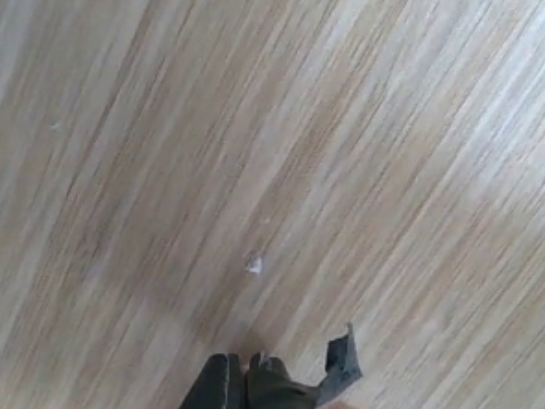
Operator: How far would I have to move to get from the surface at [290, 267] to the surface at [276, 356] in a straight line? No need to be exact.
Robot: ~2 centimetres
Operator: what is distance of the surface at [24, 93] to the camera
No need to be exact.
Robot: ~14 centimetres
Operator: Check whether the distance from the camera to the surface at [346, 276] is below 8 centimetres.
Robot: No
